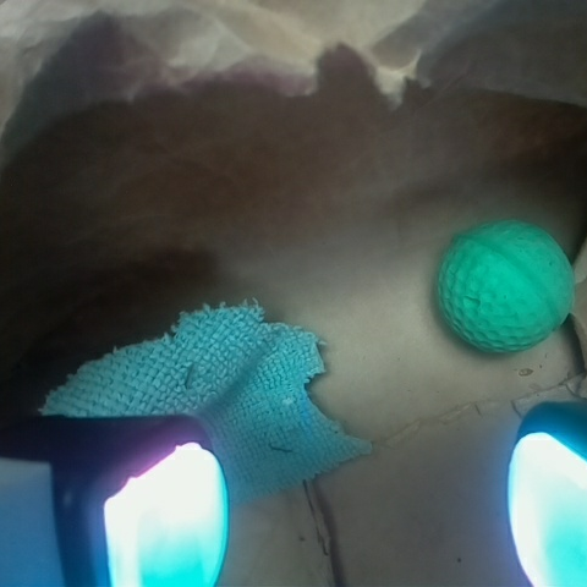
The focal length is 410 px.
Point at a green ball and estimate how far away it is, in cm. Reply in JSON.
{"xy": [506, 284], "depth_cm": 10.8}
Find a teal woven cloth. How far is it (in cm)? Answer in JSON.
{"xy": [224, 393], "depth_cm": 11.8}
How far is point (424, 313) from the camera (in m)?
0.146
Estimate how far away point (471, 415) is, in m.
0.139
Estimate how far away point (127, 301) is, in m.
0.140
